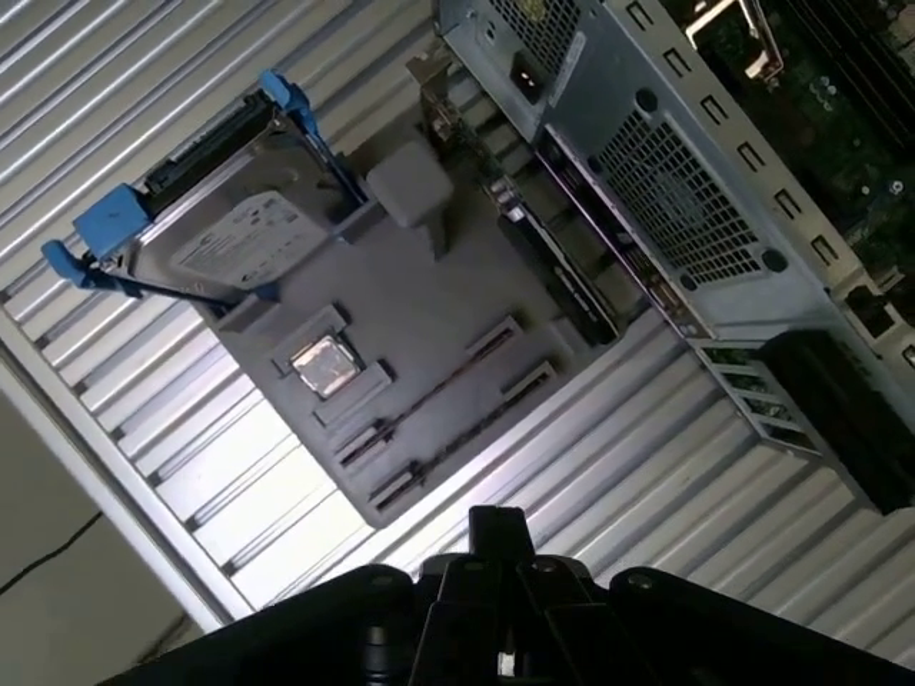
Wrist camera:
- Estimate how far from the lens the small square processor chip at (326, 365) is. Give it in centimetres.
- 36.3 cm
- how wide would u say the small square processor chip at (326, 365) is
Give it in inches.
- 1.4 in
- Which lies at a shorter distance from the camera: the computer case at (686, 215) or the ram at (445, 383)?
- the computer case
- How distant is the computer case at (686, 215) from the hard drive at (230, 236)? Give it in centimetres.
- 21.5 cm
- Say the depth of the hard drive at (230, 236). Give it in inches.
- 10.7 in
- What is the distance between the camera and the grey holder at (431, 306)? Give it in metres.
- 0.369 m
